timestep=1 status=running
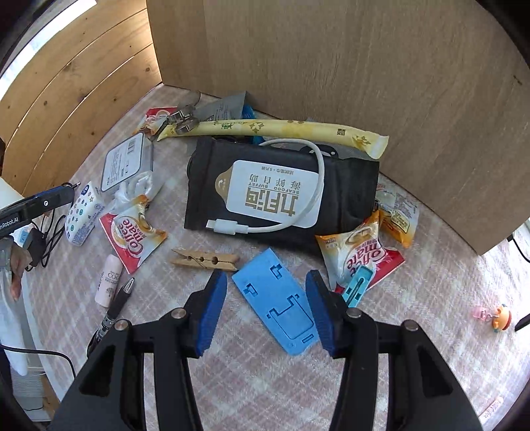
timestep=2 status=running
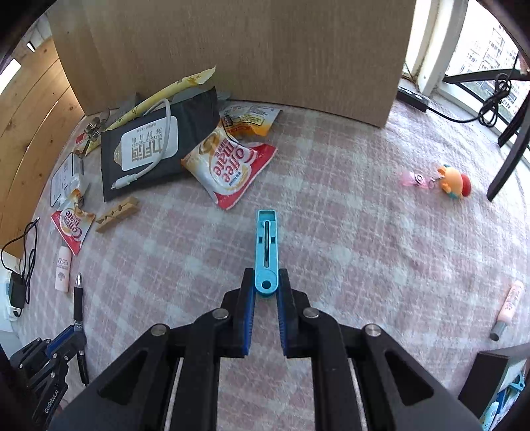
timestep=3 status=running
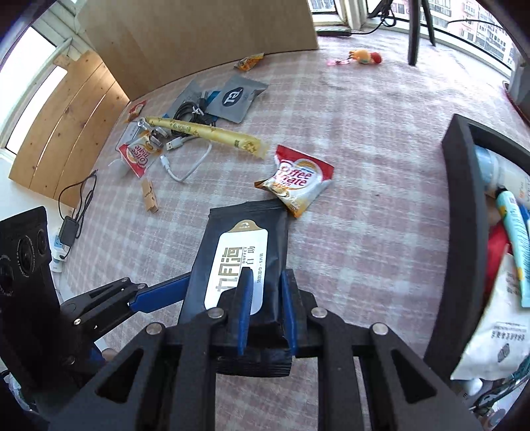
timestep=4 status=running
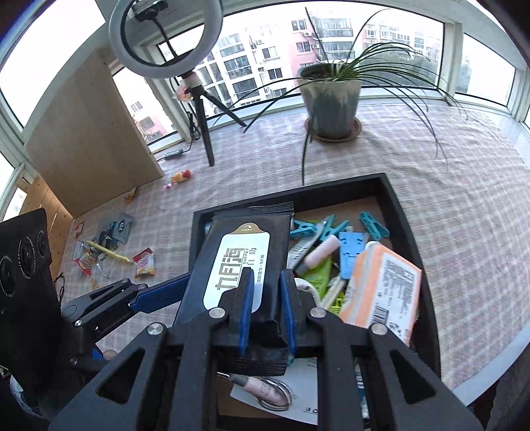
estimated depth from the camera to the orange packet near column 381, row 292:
17 centimeters
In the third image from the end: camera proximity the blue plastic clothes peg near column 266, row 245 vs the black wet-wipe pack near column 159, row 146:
The blue plastic clothes peg
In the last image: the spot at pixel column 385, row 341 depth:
6 centimeters
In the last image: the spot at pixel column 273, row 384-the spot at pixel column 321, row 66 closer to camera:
The spot at pixel column 273, row 384
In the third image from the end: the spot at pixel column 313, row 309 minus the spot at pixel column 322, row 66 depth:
-5 centimeters
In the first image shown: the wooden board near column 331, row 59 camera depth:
12 centimeters
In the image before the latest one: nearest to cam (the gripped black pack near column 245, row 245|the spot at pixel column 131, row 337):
The gripped black pack near column 245, row 245
